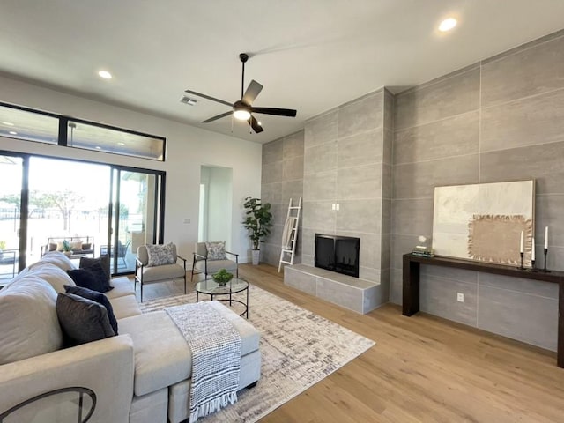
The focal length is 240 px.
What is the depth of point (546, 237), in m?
2.55
